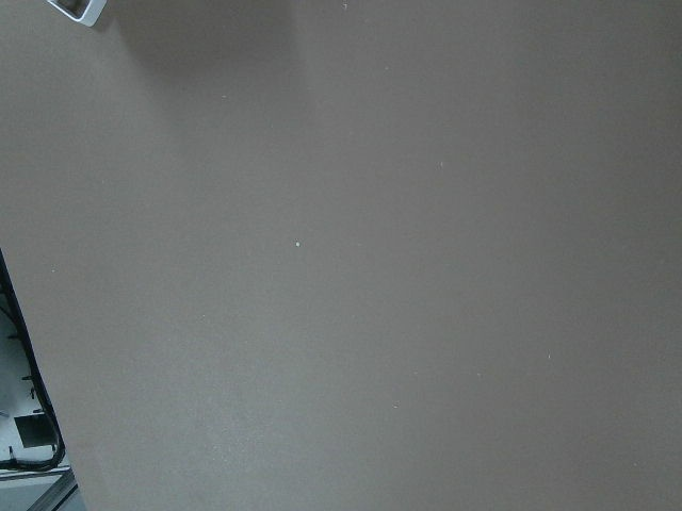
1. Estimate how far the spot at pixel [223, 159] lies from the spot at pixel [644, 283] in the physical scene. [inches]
It's about 12.3in.
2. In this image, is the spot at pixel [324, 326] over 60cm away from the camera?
no
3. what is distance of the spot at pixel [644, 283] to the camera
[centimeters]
It's about 34.8cm away.
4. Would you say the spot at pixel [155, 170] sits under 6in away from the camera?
no
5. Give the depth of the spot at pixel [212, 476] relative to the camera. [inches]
It's about 16.5in away.
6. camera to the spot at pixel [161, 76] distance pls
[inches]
Approximately 13.8in.
